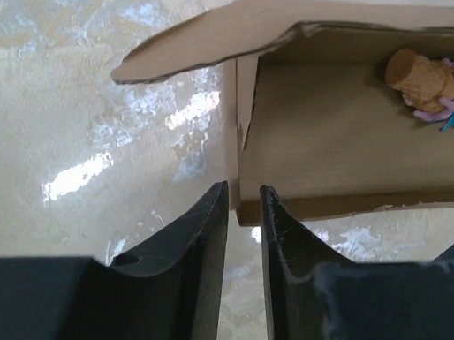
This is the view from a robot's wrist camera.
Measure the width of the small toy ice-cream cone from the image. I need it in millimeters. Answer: Close to 40 mm.
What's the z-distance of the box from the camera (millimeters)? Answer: 229 mm from the camera.
